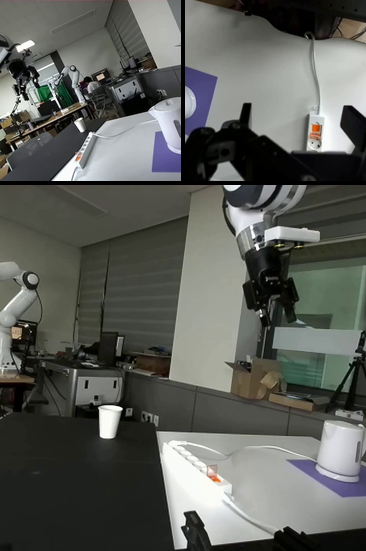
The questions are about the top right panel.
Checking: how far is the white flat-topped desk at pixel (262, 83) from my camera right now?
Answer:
638 mm
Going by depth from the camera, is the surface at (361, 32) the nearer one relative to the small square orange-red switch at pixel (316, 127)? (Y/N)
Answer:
N
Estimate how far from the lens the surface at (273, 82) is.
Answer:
630 mm
